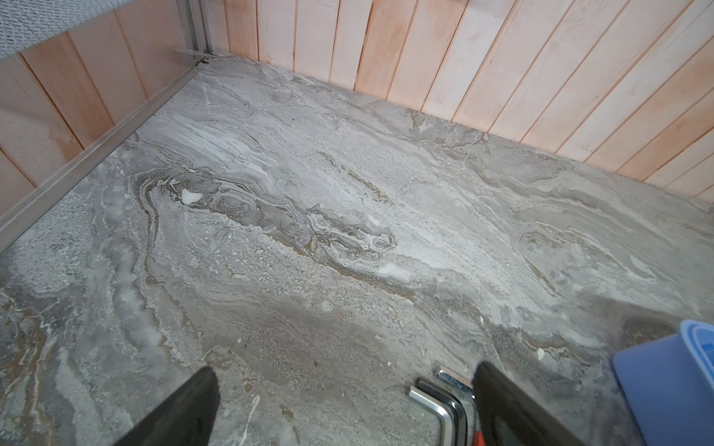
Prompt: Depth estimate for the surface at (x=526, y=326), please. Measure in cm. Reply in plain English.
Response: The camera sees the surface at (x=526, y=326) at a depth of 28.1 cm.

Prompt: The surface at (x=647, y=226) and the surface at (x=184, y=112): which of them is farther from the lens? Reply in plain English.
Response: Of the pair the surface at (x=647, y=226) and the surface at (x=184, y=112), the one farther out is the surface at (x=647, y=226).

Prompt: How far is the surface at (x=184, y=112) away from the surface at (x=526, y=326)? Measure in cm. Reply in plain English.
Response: The estimated distance from the surface at (x=526, y=326) to the surface at (x=184, y=112) is 48.2 cm.

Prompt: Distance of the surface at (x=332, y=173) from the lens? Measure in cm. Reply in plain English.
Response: Measured from the camera, the surface at (x=332, y=173) is 34.4 cm away.

